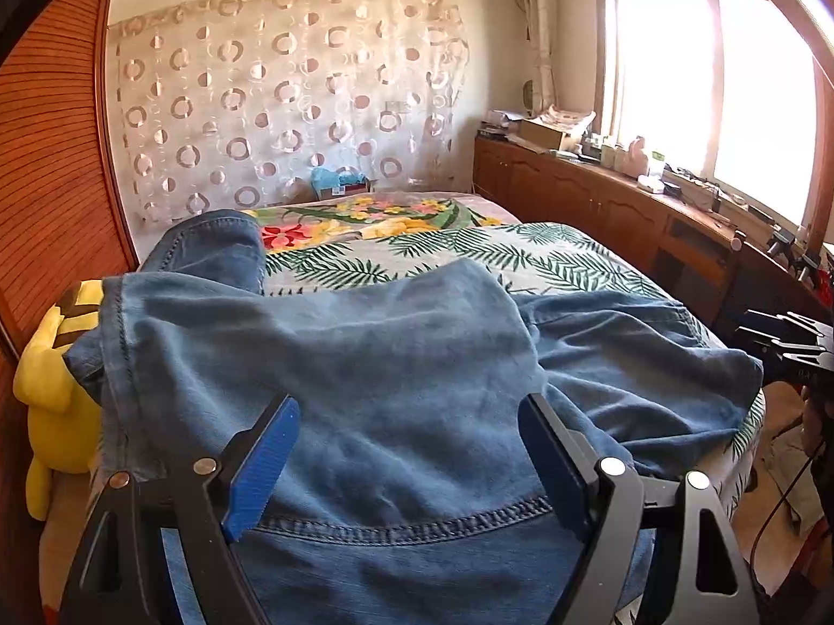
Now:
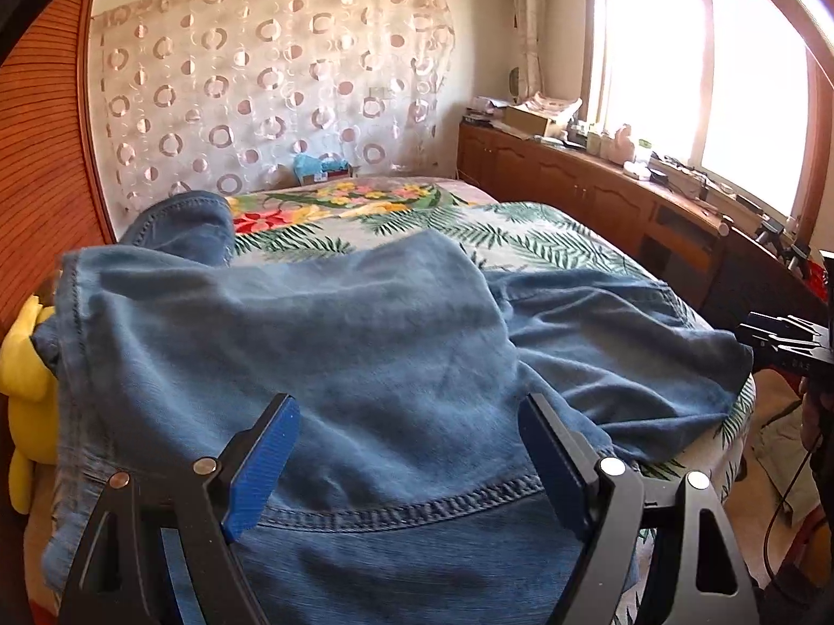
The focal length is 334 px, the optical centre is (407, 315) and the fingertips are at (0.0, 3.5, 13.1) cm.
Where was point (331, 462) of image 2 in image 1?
[384, 481]
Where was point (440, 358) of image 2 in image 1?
[478, 383]
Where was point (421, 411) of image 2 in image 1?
[463, 433]
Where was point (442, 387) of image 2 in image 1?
[481, 410]
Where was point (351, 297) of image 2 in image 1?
[396, 328]
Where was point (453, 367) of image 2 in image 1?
[490, 392]
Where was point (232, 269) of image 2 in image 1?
[283, 299]
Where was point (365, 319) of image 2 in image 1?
[410, 349]
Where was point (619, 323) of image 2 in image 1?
[638, 345]
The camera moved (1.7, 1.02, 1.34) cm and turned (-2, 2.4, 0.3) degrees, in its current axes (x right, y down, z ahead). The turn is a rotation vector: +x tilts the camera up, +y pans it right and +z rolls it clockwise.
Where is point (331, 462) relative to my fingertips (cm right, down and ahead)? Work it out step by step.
In image 1: (384, 481)
Lens distortion: too large to triangulate
Estimated depth ≈ 13.9 cm
Right of the camera ≈ -3.5 cm
Down from the camera ≈ 6.7 cm
From the fingertips = (right, down, depth) − fingertips = (-3.5, 6.7, 13.9) − (0.0, 3.5, 13.1) = (-3.5, 3.2, 0.8) cm
Would closing now pinch that exact spot? no
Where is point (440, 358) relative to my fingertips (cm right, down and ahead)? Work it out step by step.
In image 1: (478, 383)
Lens distortion: too large to triangulate
Estimated depth ≈ 18.7 cm
Right of the camera = (x − centre x) × depth ÷ focal length = (440 − 407) × 18.7 ÷ 334 = 1.8 cm
Down from the camera = (y − centre y) × depth ÷ focal length = (358 − 315) × 18.7 ÷ 334 = 2.4 cm
From the fingertips = (right, down, depth) − fingertips = (1.8, 2.4, 18.7) − (0.0, 3.5, 13.1) = (1.8, -1.1, 5.6) cm
Would closing now pinch that exact spot? no
